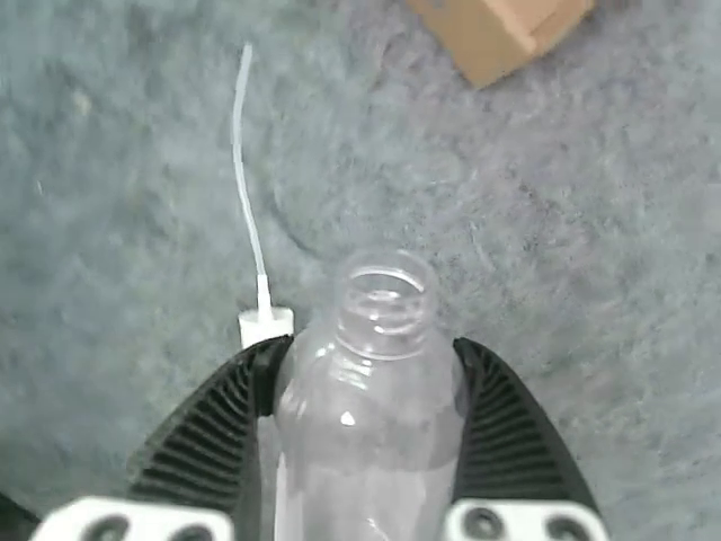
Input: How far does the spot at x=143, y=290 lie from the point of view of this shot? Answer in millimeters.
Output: approximately 222 mm
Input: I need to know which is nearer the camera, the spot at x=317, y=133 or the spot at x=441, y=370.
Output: the spot at x=441, y=370
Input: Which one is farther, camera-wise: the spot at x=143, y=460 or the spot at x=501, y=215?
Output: the spot at x=501, y=215
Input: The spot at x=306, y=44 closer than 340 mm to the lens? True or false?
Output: true
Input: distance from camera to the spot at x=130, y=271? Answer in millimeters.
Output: approximately 220 mm
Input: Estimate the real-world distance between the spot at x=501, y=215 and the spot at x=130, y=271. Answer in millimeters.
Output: approximately 167 mm
